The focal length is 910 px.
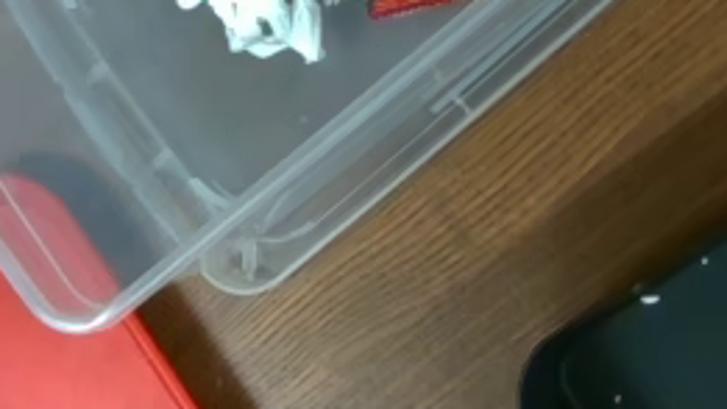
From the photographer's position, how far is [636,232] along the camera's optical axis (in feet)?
1.02

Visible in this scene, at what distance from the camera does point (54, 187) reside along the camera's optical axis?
0.36m

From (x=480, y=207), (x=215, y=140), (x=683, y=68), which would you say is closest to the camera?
(x=683, y=68)

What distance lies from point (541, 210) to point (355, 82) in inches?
3.24

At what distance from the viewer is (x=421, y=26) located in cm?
32.5

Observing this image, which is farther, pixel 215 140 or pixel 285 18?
pixel 215 140

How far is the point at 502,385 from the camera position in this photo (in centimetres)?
32.8

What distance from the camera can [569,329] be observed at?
1.036 ft

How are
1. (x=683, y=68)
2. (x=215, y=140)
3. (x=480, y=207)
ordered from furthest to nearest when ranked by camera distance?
(x=215, y=140) → (x=480, y=207) → (x=683, y=68)

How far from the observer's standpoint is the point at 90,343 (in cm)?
37.5

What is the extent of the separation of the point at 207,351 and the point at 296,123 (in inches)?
3.86

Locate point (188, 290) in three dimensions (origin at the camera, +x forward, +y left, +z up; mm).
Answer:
(363, 70, -34)

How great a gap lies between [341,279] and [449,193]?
0.175 ft

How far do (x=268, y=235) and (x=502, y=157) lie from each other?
3.68 inches

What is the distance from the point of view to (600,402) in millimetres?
315

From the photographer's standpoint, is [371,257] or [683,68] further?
[371,257]

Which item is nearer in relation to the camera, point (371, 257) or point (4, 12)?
point (371, 257)

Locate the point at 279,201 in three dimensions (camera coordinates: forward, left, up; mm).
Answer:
(260, 24, 1)

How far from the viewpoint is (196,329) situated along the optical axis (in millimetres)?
363

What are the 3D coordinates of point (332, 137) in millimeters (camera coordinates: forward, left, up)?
(235, 8, 18)

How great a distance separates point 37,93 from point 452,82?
0.17 meters

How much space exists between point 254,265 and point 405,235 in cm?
6.0

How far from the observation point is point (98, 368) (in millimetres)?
374
